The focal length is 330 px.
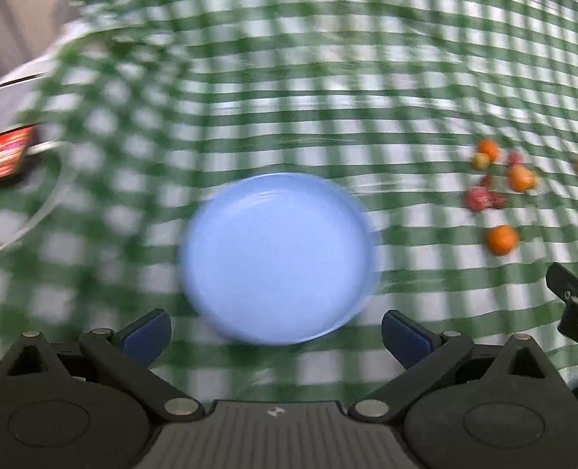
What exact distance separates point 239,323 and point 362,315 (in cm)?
11.9

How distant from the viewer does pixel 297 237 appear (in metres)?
0.350

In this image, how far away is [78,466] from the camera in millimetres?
35

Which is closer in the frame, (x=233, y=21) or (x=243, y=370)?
(x=243, y=370)

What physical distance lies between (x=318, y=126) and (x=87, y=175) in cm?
31.4

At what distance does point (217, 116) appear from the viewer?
1.511 feet

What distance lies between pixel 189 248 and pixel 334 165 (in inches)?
8.36

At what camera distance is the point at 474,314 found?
29.6 centimetres

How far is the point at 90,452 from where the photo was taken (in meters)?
0.039

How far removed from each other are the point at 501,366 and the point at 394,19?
59.2 cm

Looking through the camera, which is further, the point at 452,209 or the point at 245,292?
the point at 452,209

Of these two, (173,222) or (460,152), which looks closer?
(173,222)

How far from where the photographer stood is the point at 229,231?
35.1 cm

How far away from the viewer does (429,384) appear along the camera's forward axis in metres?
0.067

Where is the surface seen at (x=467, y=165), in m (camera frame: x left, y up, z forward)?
(-0.258, 0.098, 0.410)

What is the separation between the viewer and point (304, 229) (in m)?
0.355

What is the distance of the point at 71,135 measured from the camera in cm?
27.6

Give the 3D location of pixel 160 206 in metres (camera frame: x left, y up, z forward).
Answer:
(0.149, 0.033, 0.356)

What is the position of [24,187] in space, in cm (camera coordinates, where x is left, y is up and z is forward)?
(23.9, 4.3, 21.9)

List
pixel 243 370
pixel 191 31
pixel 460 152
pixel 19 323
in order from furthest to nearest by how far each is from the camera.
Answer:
pixel 191 31
pixel 460 152
pixel 243 370
pixel 19 323

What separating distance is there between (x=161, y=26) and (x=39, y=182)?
14.75 inches

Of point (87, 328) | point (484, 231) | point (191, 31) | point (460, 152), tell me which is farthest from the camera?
point (191, 31)

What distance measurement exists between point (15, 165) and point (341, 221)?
0.336 meters
